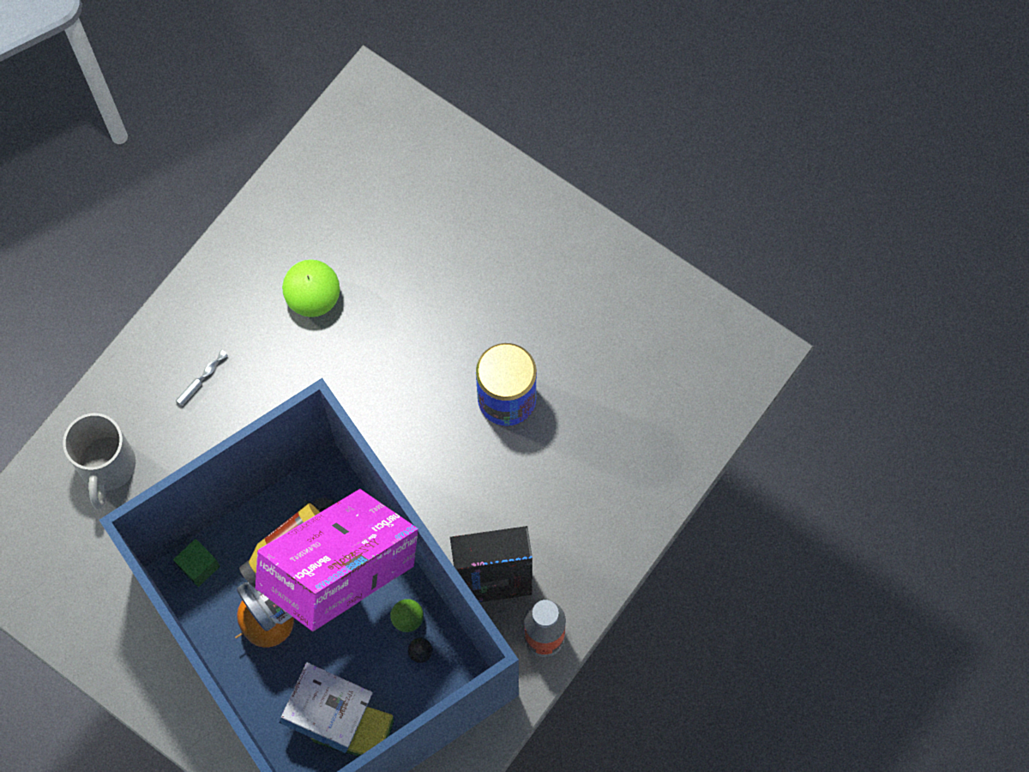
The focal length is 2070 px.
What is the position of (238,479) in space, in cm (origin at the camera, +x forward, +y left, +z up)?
(248.4, 33.0, -11.2)

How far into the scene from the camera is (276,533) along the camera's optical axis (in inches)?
93.45

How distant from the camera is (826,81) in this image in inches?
144.91

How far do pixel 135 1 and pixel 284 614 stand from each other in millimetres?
1692

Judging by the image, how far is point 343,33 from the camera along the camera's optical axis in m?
3.716

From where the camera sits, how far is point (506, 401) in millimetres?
2510

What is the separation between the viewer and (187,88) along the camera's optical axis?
3.682 m

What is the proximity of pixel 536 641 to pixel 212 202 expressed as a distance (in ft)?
4.726

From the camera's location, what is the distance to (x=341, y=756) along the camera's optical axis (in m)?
2.471

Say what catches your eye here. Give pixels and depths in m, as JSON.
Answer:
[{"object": "mug", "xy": [99, 455], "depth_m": 2.591}, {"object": "cube", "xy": [196, 563], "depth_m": 2.510}]

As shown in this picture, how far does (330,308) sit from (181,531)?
13.45 inches

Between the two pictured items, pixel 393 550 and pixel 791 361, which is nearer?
pixel 393 550

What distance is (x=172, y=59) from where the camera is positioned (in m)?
3.700

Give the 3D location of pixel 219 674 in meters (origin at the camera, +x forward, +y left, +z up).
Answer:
(2.503, 0.357, -0.348)

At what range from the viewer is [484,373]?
2.511 meters

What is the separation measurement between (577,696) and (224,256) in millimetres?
1045

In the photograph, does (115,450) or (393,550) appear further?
(115,450)
